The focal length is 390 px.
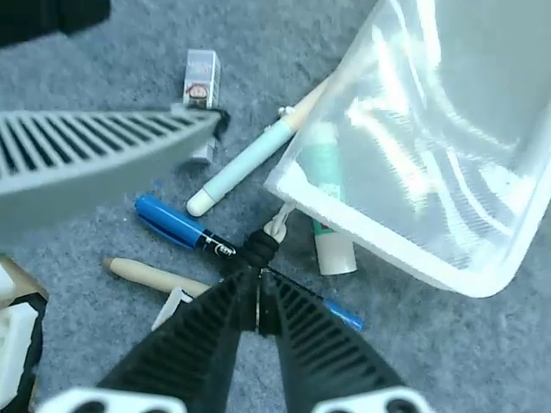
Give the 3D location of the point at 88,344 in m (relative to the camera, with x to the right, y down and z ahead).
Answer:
(-0.108, 0.076, 0.214)

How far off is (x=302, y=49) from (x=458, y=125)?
0.326ft

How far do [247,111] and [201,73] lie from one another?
0.105ft

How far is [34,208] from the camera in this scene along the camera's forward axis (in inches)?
3.11

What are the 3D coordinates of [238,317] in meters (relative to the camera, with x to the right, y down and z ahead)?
(-0.013, 0.032, 0.111)

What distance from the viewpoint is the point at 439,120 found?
0.729 feet

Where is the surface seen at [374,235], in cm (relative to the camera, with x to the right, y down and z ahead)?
(4.2, 1.3, 18.3)

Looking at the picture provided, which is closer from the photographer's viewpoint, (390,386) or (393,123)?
(390,386)

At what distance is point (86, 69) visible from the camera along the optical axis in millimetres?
226

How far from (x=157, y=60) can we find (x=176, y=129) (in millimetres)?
148

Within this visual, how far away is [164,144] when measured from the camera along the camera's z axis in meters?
0.096

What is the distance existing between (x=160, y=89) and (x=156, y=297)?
118mm

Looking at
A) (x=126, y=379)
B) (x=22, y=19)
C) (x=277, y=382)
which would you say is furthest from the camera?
(x=277, y=382)

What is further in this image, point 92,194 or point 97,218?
point 97,218

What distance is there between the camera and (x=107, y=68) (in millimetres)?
226

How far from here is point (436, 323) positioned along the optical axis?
21.3 cm

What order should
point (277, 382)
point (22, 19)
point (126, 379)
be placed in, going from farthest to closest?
1. point (277, 382)
2. point (22, 19)
3. point (126, 379)

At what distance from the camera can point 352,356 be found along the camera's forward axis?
9.0 centimetres

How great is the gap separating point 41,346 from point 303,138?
182mm

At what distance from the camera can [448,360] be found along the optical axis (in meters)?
0.211

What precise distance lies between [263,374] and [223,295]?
0.393 feet

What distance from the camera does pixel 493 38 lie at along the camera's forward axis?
0.745 ft
